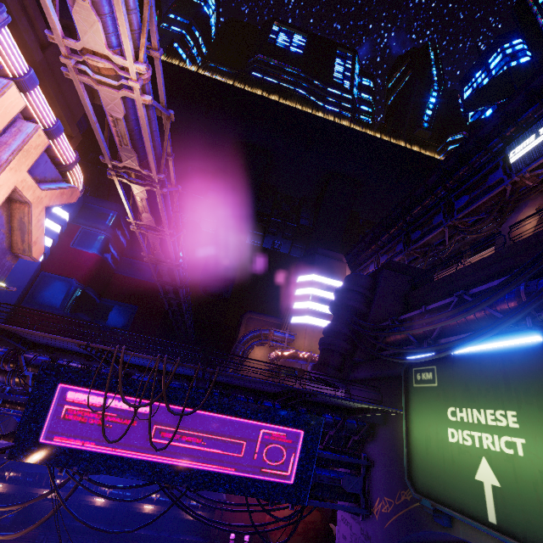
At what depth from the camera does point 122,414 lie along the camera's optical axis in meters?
13.0

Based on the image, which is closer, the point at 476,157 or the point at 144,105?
the point at 144,105

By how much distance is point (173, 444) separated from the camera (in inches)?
519

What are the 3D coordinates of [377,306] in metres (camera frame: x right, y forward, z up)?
(7.90, 20.14, -2.61)

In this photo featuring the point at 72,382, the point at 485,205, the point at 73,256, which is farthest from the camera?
the point at 73,256

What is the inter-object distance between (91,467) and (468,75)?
111 m

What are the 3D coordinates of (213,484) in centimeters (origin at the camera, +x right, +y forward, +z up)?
(-284, 1327, -1043)

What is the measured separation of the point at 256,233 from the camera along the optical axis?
75.1 meters

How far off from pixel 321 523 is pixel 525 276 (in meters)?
38.3

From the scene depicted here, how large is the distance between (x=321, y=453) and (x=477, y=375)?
9.28 metres

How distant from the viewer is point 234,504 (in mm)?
14414

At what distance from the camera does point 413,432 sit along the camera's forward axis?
1239 centimetres

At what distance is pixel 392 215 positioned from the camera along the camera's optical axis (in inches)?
1779

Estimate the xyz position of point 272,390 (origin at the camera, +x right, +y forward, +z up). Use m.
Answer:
(0.07, 13.94, -6.12)

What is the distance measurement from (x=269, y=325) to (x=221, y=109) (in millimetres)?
50846

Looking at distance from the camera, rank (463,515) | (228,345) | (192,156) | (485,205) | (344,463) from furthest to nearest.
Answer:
1. (192,156)
2. (228,345)
3. (485,205)
4. (344,463)
5. (463,515)

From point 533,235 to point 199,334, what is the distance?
5868 centimetres

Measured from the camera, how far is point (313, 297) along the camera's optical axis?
44906 mm

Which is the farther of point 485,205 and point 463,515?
point 485,205

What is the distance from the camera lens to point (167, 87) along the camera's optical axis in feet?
202

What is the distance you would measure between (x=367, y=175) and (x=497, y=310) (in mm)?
65844

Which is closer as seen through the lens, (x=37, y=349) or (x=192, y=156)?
(x=37, y=349)

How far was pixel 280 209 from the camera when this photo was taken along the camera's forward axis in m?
77.2
